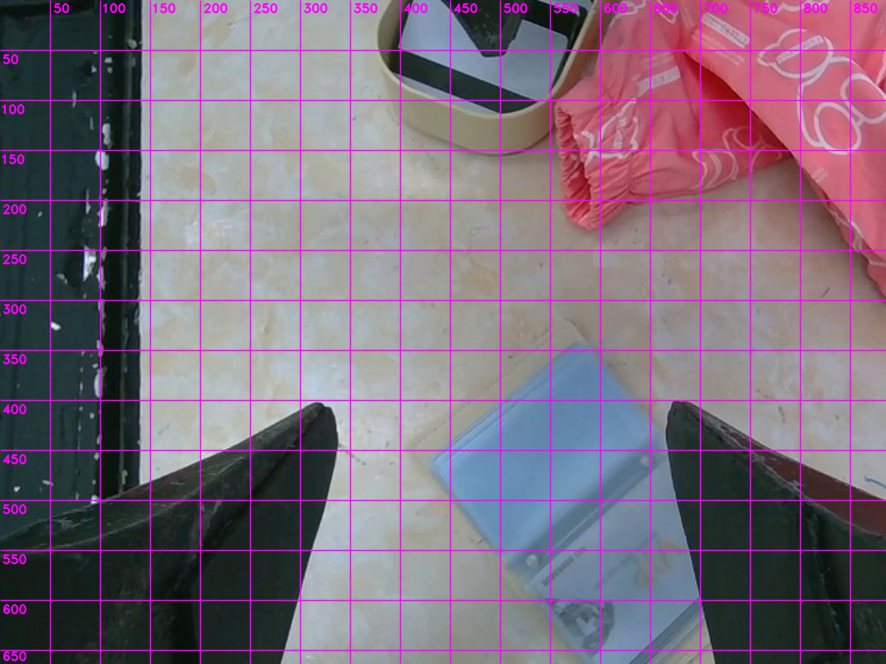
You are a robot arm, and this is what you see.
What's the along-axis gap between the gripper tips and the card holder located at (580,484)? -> 4.9 centimetres.
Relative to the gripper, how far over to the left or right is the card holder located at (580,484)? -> Right: 3.4 centimetres.
